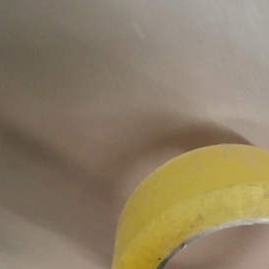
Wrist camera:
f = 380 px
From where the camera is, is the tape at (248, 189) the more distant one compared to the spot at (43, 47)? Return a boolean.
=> false
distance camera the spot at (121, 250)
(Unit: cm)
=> around 15.1 cm
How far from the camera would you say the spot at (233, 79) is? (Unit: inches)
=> around 8.5 in
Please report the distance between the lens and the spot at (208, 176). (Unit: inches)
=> around 5.7 in
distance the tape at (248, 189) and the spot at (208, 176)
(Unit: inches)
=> around 0.7 in
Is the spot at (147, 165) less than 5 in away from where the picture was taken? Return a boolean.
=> false
